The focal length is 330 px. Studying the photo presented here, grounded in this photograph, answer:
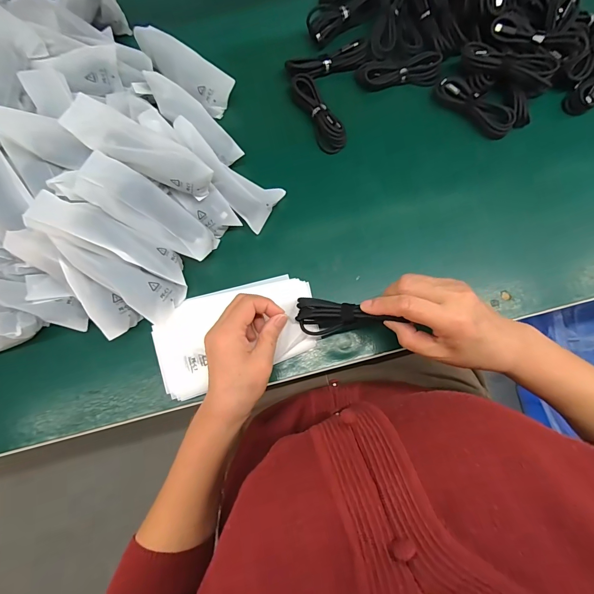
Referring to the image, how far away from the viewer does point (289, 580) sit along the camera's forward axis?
0.175m

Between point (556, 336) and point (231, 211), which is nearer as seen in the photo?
point (231, 211)

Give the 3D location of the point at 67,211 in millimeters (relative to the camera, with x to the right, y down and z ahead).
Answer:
(-231, -86, 336)

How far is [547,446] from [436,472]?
0.239 feet

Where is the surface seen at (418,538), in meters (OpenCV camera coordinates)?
(0.065, 0.129, 0.177)

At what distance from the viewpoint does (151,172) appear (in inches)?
14.57

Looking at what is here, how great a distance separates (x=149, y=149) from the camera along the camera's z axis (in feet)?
1.159

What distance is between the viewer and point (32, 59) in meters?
0.381

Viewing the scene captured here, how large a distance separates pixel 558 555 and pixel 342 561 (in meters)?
0.102

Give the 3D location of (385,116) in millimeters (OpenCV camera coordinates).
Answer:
(118, -240, 442)

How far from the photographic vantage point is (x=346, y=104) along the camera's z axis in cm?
44.7

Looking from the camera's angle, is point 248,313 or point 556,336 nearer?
point 248,313

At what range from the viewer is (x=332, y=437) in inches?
9.27

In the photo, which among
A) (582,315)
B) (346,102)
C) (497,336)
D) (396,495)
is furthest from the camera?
(582,315)

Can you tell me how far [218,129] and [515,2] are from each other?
41.6 cm

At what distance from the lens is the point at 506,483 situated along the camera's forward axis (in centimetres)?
18.7

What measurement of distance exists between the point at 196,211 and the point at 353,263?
199 millimetres

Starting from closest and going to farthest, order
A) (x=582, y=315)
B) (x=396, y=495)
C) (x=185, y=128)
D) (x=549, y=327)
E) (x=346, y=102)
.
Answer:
(x=396, y=495)
(x=185, y=128)
(x=346, y=102)
(x=549, y=327)
(x=582, y=315)

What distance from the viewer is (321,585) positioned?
0.554ft

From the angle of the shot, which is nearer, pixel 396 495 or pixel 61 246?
pixel 396 495

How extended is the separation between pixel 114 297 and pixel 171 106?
9.70 inches

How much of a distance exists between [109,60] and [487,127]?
0.482 m

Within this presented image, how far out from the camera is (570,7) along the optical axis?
1.370 ft
